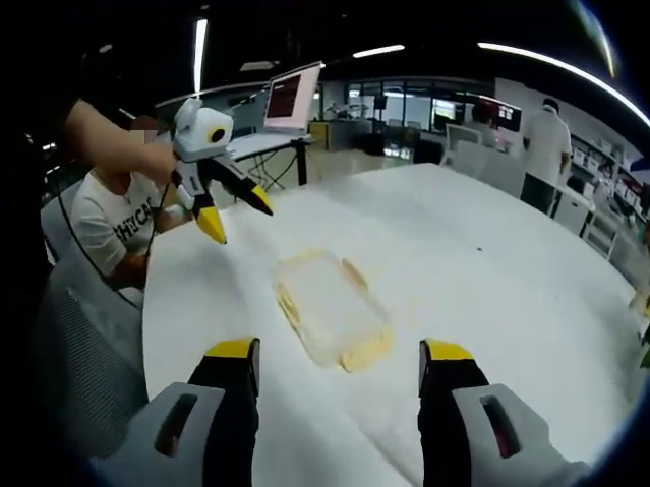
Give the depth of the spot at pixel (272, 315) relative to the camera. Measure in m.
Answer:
About 0.259 meters
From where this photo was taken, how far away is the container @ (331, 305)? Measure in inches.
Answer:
About 10.6 inches
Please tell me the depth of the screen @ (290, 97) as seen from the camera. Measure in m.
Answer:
About 0.598 meters
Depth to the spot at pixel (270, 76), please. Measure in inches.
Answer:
About 168.9 inches
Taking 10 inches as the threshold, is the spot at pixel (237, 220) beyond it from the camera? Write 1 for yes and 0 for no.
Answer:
1
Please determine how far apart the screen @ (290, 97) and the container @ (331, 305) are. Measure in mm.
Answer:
About 671 millimeters
